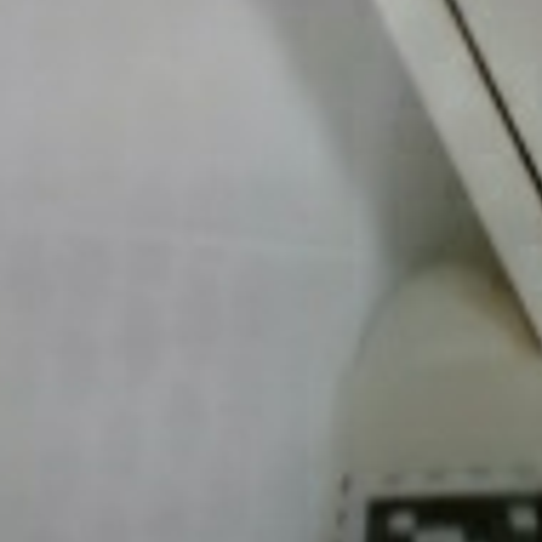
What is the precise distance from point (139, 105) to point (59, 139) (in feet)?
0.04

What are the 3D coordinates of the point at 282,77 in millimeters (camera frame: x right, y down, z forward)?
(2, -17, 140)

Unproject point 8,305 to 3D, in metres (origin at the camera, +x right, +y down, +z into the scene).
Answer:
(-0.041, 0.003, 0.151)

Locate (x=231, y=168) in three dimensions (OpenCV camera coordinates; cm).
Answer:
(-0.6, -0.9, 14.3)

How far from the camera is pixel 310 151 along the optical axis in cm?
14.1

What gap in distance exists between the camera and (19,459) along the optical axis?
0.15 meters

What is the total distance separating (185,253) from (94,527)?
3.1cm

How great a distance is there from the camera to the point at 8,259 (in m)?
0.15

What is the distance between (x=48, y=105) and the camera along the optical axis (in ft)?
0.48

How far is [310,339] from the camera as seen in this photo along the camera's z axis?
0.14 meters

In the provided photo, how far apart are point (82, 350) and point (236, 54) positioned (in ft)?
0.12

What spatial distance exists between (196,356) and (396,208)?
0.115 feet

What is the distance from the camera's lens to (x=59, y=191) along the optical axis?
0.484 feet

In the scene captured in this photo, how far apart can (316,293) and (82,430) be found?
0.04 m

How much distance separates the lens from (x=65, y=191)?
147mm

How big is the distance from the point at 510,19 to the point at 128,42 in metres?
0.06

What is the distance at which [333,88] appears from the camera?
13.9 centimetres

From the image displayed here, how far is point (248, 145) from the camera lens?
0.466 feet
